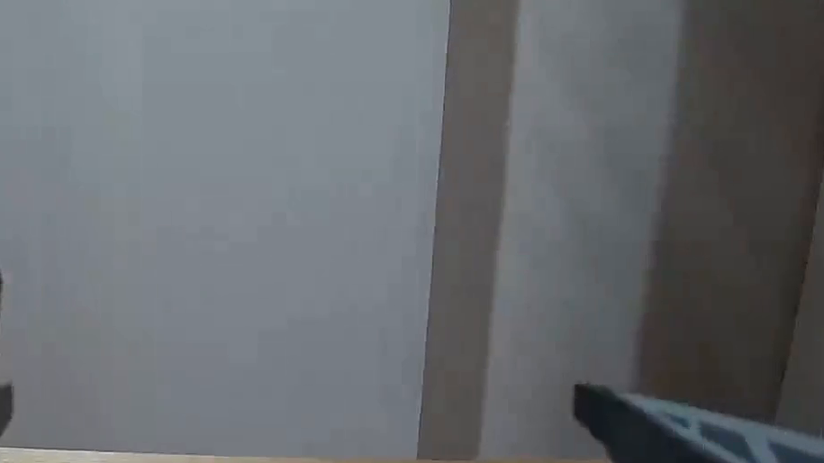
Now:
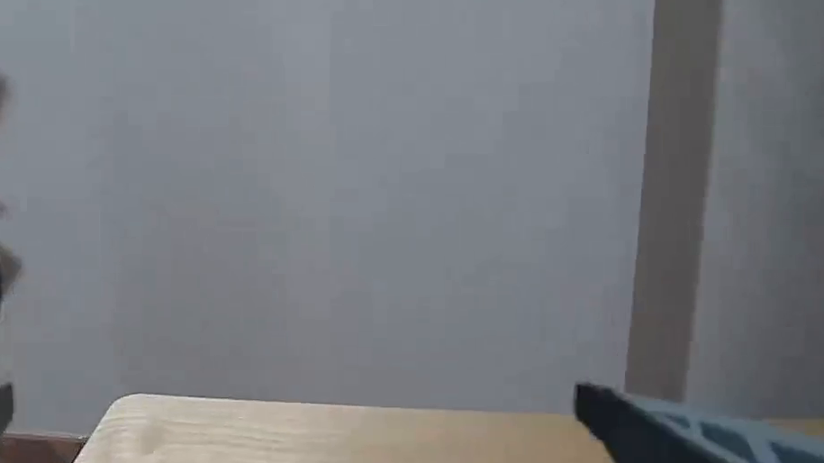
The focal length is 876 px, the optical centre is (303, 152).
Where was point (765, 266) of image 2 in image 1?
[554, 303]
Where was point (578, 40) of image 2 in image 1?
[376, 92]
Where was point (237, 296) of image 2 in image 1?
[51, 333]
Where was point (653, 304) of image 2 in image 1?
[452, 338]
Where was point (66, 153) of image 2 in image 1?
out of view
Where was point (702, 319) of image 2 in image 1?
[498, 353]
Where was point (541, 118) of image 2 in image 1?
[342, 165]
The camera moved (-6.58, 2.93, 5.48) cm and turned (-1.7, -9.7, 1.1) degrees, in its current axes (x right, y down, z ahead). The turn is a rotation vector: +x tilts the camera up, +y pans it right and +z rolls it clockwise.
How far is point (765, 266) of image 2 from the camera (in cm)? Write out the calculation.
In image 1: (554, 303)
Lens distortion: too large to triangulate
Depth: about 156.1 cm
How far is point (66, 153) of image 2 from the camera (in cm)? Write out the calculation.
In image 1: out of view, so can't triangulate
Depth: about 170.7 cm
